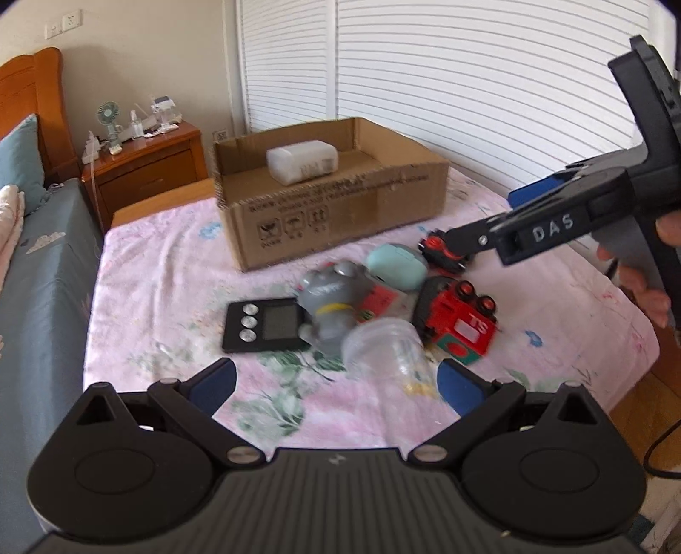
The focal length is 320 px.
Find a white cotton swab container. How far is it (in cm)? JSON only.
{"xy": [302, 162], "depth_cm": 39.9}
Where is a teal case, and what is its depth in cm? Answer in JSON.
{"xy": [396, 266], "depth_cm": 28.2}
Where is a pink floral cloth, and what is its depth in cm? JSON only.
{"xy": [170, 298], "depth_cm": 28.3}
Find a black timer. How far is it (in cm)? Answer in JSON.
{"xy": [266, 326], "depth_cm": 24.9}
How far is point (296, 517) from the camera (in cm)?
4.0
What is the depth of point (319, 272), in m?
0.23
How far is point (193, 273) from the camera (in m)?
0.31
